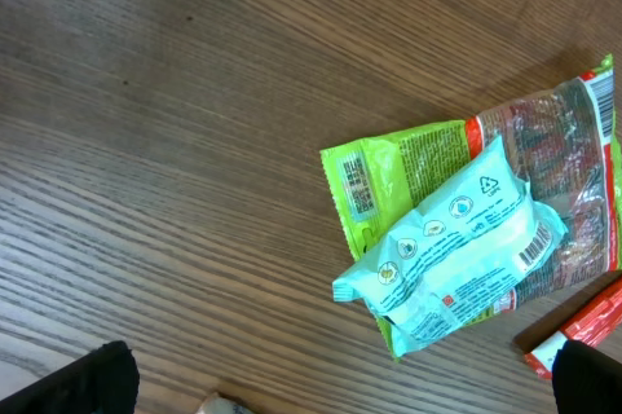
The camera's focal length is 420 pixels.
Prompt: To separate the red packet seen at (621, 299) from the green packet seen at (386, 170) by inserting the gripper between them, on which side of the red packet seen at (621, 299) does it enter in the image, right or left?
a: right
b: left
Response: b: left

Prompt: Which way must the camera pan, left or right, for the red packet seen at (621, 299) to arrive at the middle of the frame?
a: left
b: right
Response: b: right

